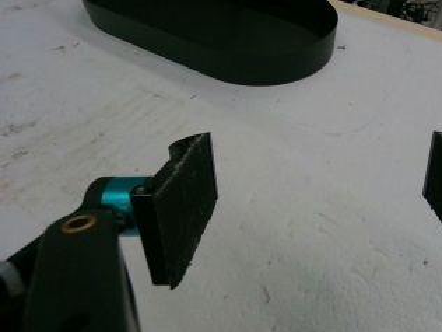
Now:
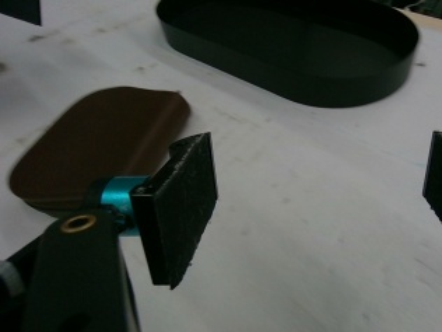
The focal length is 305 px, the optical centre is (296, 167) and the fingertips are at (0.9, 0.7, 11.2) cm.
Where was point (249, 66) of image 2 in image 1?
[174, 45]
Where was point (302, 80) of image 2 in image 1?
[225, 58]
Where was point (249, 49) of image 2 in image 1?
[179, 31]
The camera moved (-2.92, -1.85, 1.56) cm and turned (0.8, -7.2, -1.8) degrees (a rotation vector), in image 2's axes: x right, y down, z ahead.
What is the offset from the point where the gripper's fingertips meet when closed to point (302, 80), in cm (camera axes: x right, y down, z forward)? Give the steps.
Same point in image 1: (225, 58)
Lens distortion: small
Without the rotation = (225, 58) rotated by (-0.8, 7.2, 1.8) degrees = (268, 63)
Shift in x = 268 - 302 = -34 px
Pixels from centre = 268 - 296 = -28 px
Depth = (focal length × move right - pixels from centre × move ahead) / shift = (305 × (-2.92) - (-28) × 1.56) / (-34) = (-890.6 - (-43.68)) / (-34) = -846.92 / (-34) = 24.9 cm
Right of the camera = (x - centre x) × depth / focal length = (302 - 296) × 24.9 / 305 = 0.5 cm
Down from the camera = (y - centre y) × depth / focal length = (80 - 167) × 24.9 / 305 = -7.1 cm
Offset = (right, down, depth) - fingertips = (0.5, -7.1, 24.9) - (0.9, 0.7, 11.2) = (-0.4, -7.8, 13.7) cm
Is that point where the fingertips would close? no
